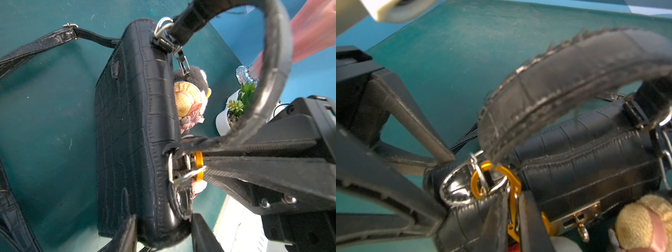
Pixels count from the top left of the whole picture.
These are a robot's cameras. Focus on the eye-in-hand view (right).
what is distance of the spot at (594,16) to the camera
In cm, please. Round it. 47 cm
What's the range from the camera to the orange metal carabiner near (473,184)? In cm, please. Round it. 11 cm
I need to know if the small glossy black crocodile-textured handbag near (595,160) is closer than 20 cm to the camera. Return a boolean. true
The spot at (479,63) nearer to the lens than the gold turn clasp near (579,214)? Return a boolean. false
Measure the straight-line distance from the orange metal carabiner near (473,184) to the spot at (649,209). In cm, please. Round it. 11 cm
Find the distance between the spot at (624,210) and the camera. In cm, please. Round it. 13 cm
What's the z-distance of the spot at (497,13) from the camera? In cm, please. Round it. 56 cm
